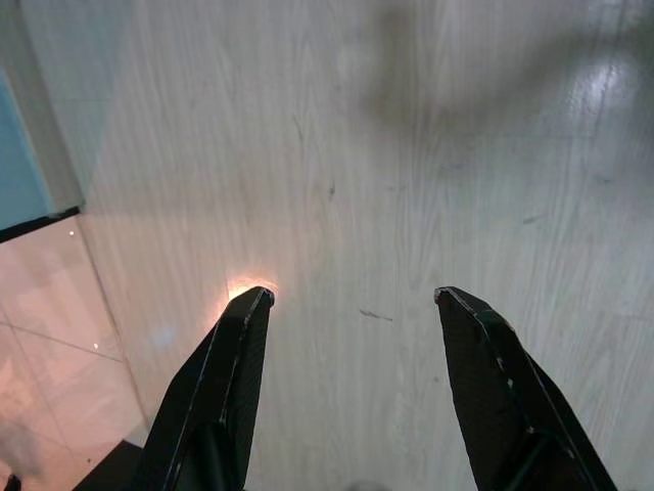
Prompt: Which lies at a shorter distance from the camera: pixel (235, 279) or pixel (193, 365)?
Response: pixel (193, 365)

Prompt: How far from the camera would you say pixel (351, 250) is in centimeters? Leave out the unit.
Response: 47.9

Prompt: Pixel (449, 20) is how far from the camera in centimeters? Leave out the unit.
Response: 33.1

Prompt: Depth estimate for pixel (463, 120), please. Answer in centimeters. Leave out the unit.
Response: 36.0

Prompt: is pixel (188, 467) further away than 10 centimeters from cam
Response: no

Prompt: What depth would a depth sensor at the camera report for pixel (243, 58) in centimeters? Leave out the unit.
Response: 42.6

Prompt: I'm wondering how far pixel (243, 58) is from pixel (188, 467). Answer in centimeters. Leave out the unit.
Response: 43.3

